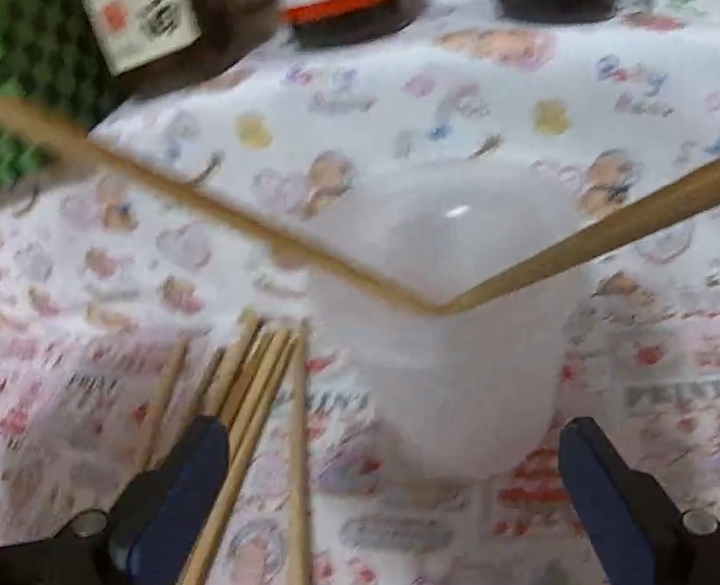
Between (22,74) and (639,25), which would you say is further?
(22,74)

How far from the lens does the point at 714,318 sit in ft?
0.703

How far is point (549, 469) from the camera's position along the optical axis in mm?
185

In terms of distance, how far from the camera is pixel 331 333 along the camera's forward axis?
0.490 ft

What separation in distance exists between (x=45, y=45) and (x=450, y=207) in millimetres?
225

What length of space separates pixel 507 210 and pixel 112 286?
259mm

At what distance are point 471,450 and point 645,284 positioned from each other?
0.147 m

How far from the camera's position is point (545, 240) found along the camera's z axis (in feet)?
0.482

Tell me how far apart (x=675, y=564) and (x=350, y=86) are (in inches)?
7.76

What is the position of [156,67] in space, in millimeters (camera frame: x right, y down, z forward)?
(-111, -119, 228)

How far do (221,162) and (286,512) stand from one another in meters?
0.166

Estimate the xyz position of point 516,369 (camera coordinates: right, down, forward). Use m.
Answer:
(0.048, 0.024, 0.145)

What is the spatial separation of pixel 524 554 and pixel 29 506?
272 millimetres

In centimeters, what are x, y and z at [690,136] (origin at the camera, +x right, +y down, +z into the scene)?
(14.8, -7.1, 17.7)

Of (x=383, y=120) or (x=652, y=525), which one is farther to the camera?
(x=383, y=120)

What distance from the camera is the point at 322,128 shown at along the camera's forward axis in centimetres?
21.1

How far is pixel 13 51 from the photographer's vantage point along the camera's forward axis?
0.176m

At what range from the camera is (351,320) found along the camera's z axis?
14.1 centimetres

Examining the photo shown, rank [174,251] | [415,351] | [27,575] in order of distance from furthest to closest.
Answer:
[174,251]
[415,351]
[27,575]

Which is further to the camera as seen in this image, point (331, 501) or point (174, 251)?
point (174, 251)

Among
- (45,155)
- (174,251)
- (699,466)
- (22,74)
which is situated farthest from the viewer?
(174,251)

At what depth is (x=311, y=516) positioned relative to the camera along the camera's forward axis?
0.197 meters

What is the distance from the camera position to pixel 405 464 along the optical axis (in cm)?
20.6
